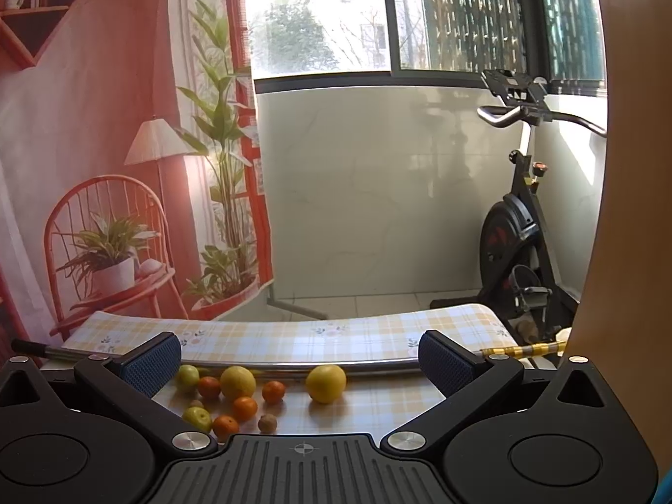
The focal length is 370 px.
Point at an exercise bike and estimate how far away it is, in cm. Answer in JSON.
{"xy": [519, 273], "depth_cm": 88.0}
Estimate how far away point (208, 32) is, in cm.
108.8
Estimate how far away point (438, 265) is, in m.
1.68
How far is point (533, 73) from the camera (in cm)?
138.2
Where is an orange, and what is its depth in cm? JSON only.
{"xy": [244, 406], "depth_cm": 49.0}
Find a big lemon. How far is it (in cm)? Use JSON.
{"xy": [325, 382], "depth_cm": 50.7}
